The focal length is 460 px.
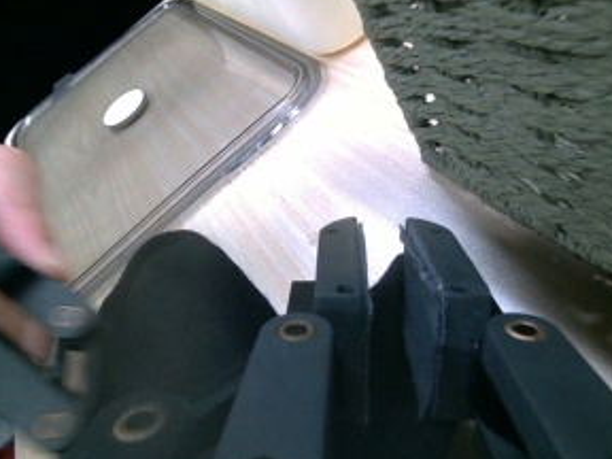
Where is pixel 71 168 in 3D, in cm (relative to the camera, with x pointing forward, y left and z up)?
(34.4, 16.8, 4.4)

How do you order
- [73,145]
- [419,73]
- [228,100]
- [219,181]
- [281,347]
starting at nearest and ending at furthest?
[281,347] → [419,73] → [219,181] → [228,100] → [73,145]

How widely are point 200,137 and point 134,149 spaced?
0.061 metres

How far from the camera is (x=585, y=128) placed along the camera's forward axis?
0.088m

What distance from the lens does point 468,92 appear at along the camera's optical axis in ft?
0.377

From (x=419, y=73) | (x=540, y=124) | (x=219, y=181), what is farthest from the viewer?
(x=219, y=181)

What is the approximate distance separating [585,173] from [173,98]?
286 millimetres

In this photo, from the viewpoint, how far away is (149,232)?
0.242 m

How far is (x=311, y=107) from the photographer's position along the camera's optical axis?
23.6 centimetres

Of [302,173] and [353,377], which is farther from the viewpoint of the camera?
[302,173]

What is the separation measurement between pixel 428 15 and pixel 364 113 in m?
0.106

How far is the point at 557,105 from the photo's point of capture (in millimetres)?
91

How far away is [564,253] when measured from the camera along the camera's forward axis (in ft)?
0.419

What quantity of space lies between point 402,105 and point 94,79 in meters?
0.379

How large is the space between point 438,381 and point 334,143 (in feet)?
0.493

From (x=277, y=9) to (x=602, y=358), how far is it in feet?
0.729

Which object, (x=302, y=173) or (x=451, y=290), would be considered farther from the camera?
(x=302, y=173)

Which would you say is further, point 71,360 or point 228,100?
point 228,100

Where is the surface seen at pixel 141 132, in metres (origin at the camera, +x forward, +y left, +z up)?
(0.319, 0.110, 0.065)

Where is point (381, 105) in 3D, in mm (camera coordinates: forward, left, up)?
(208, -35, 57)

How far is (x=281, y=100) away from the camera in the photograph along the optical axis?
24.9 centimetres

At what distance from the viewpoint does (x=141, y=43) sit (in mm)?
431

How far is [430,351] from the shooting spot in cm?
7.7
